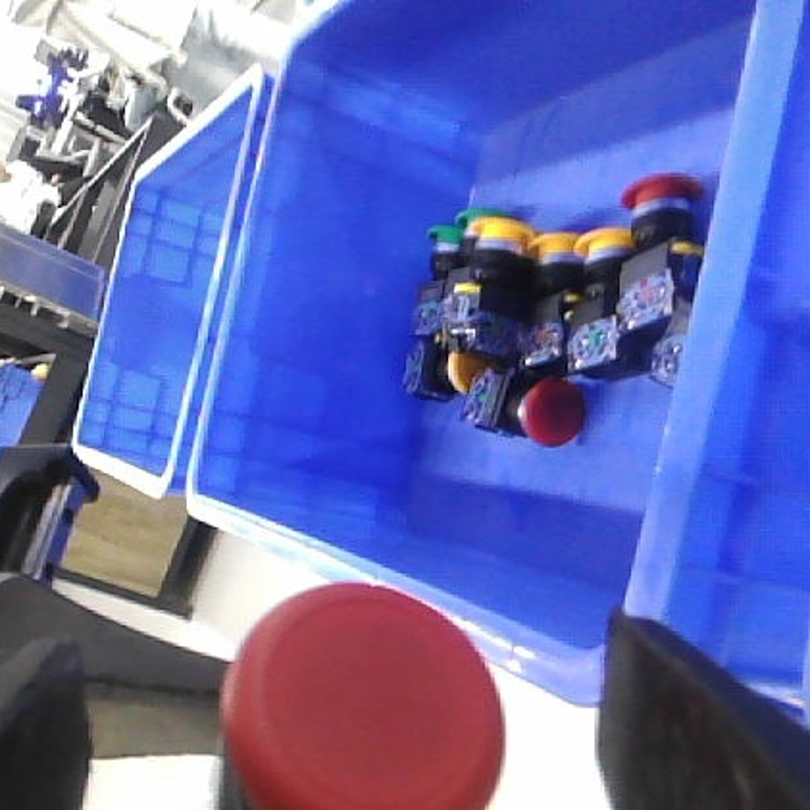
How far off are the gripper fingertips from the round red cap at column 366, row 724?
Close to 6 mm.
